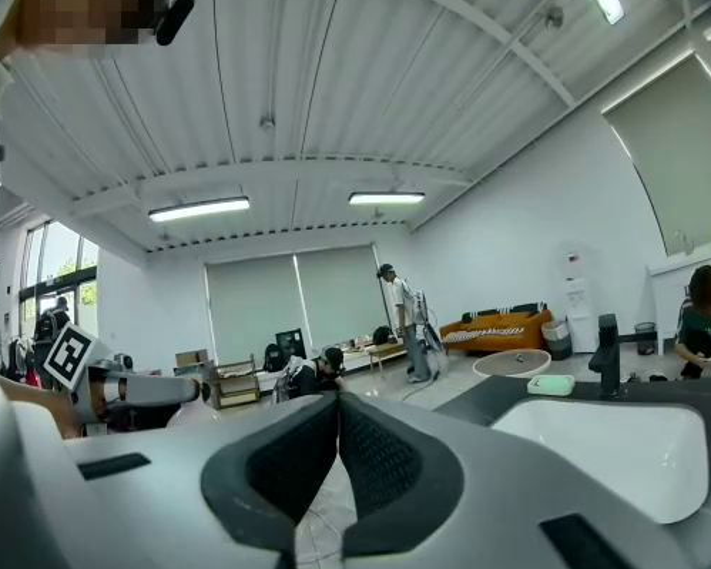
From the camera, how far is point column 247, row 230? Answer in m. Answer in a sentence. -> The distance between the lens and point column 247, row 230 is 3.50 metres.
Who's farther from the camera here, point column 416, row 290 or point column 433, row 116? Answer in a sentence. -> When point column 416, row 290 and point column 433, row 116 are compared by camera distance, the farther is point column 416, row 290.
So how far is point column 429, row 261 from point column 247, row 230? Answer in m. Answer in a sentence. -> The straight-line distance between point column 429, row 261 and point column 247, row 230 is 3.78 metres.
Estimate depth: point column 429, row 261. Answer in m. Answer in a sentence. -> The camera is separated from point column 429, row 261 by 4.66 metres.
Tell me the distance between the camera and point column 450, row 127. Answer in m. Answer in a sentence. -> The depth of point column 450, row 127 is 2.11 metres.
Please report the distance between the lens and point column 475, row 253. Answer in m. Answer in a sentence. -> The distance between the lens and point column 475, row 253 is 3.56 metres.
distance camera point column 328, row 193
Answer in m. Answer in a sentence. -> Along the camera's viewing axis, point column 328, row 193 is 3.06 metres out.
